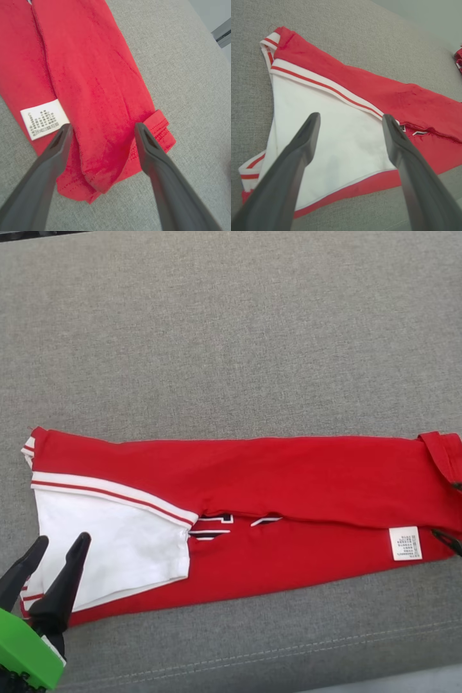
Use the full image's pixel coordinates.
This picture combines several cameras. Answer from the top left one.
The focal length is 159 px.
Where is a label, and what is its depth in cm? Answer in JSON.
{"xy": [45, 119], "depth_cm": 12.6}
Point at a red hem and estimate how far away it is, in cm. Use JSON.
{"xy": [133, 165], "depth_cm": 13.7}
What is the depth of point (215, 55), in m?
0.28
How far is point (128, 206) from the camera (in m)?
0.15
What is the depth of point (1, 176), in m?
0.13
